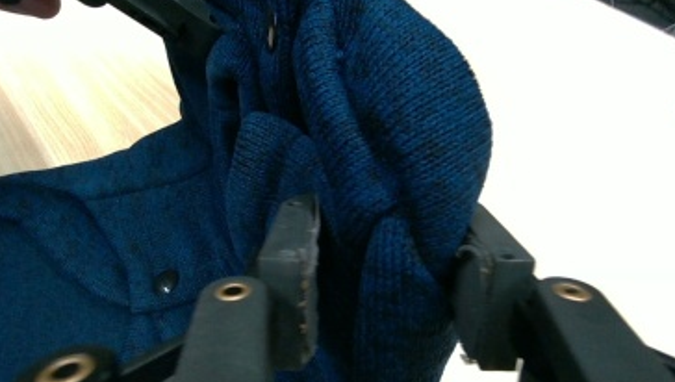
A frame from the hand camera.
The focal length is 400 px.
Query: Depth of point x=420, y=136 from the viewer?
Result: Approx. 0.090 m.
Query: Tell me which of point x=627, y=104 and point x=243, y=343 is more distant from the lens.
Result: Point x=627, y=104.
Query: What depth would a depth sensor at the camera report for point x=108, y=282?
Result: Approx. 0.199 m.
